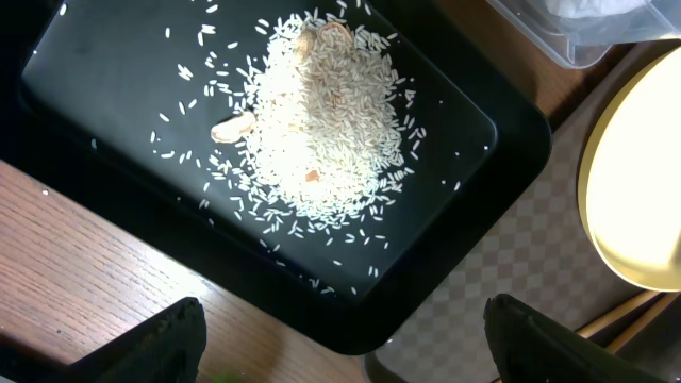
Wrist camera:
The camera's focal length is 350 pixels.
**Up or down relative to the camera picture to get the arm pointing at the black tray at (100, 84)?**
up

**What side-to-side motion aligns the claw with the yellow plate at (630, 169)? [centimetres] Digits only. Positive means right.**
20.6

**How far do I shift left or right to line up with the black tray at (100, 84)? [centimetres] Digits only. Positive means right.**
-13.6

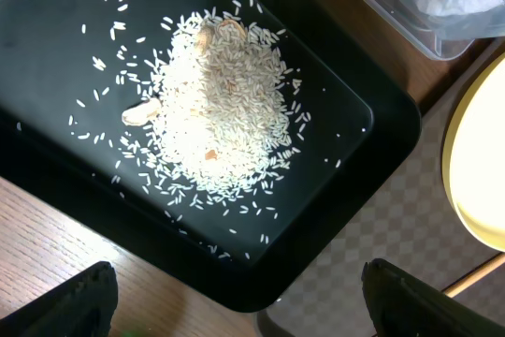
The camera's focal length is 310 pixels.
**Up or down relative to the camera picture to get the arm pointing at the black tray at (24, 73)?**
up

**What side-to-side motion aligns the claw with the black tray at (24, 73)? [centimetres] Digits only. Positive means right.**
-13.6

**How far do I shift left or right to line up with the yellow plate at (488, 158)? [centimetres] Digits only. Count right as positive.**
20.6

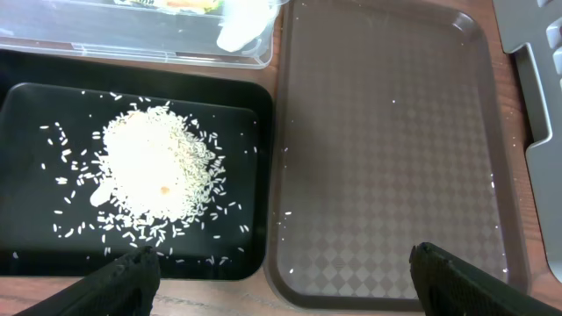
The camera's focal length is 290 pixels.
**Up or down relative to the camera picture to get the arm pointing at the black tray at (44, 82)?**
up

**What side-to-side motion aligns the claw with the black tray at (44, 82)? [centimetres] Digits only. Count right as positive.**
-24.1

